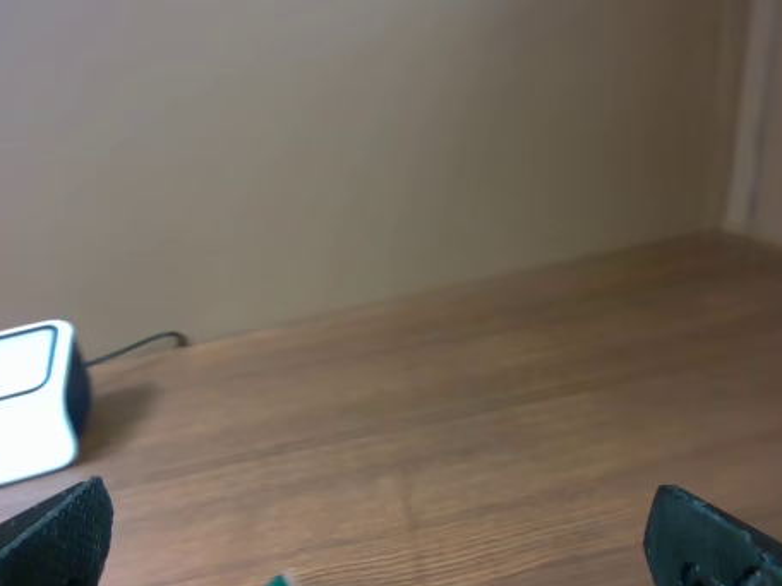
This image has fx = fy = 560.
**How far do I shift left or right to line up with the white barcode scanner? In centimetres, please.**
left: 28.4

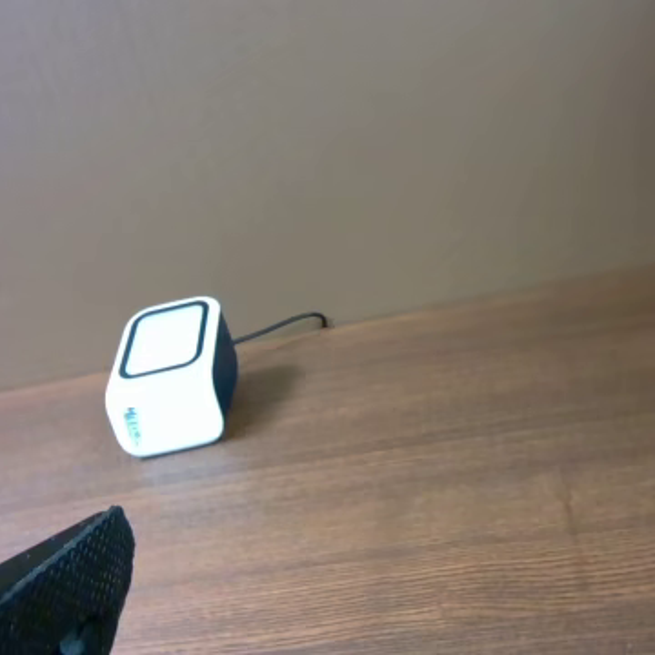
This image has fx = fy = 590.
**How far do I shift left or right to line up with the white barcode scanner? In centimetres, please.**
left: 19.4

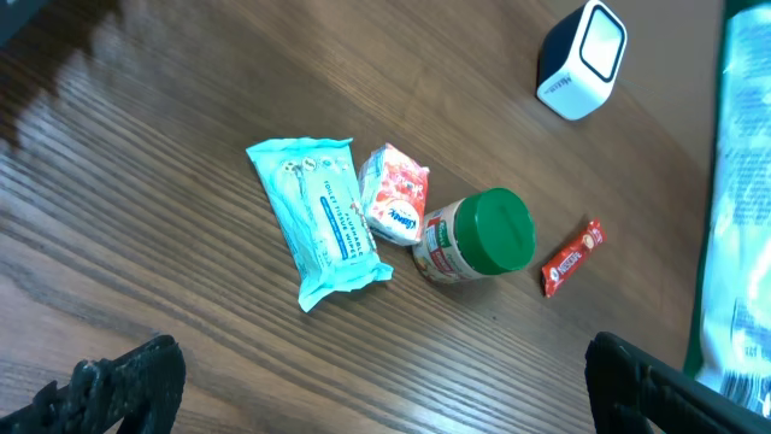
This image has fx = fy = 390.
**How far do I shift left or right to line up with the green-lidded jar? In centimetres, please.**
right: 6.6

